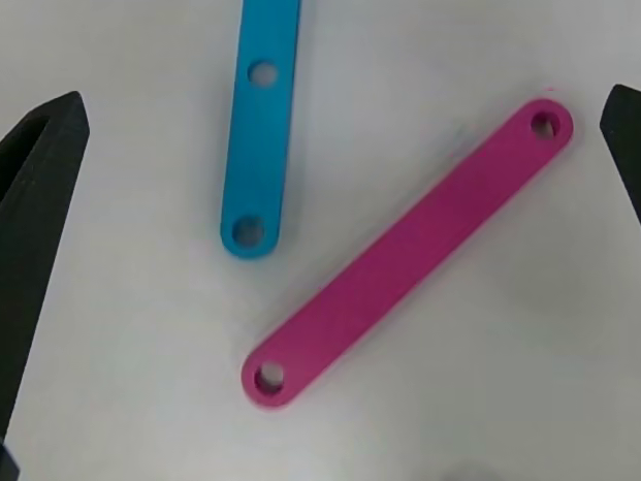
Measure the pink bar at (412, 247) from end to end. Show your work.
Physical size ≈ 12.7 cm
Edges: (249, 397), (565, 109)
Apparent size = √((565 − 249)² + (397 − 109)²) = 428 px
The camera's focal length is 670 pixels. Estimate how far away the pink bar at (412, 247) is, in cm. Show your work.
Distance = focal length × physical size / apparent size = 670 × 12.7 / 428 = 19.9 cm
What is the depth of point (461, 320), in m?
0.202
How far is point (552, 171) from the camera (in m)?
0.209
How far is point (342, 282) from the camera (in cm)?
19.8
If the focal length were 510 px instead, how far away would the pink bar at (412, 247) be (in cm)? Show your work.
Distance = focal length × physical size / apparent size = 510 × 12.7 / 428 = 15.1 cm
